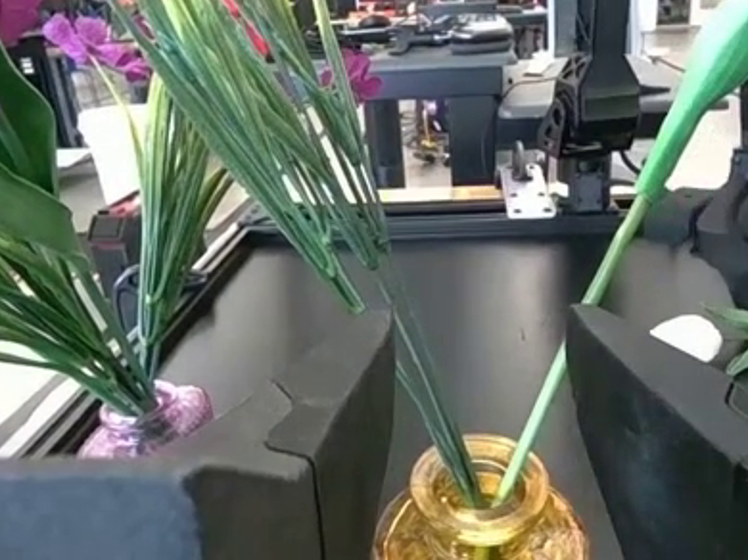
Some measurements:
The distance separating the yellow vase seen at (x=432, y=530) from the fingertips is 12 centimetres.
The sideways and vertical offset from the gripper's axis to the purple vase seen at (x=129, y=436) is 14 centimetres to the left and 13 centimetres down.
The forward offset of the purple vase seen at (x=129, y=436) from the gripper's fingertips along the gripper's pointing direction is 13 centimetres.
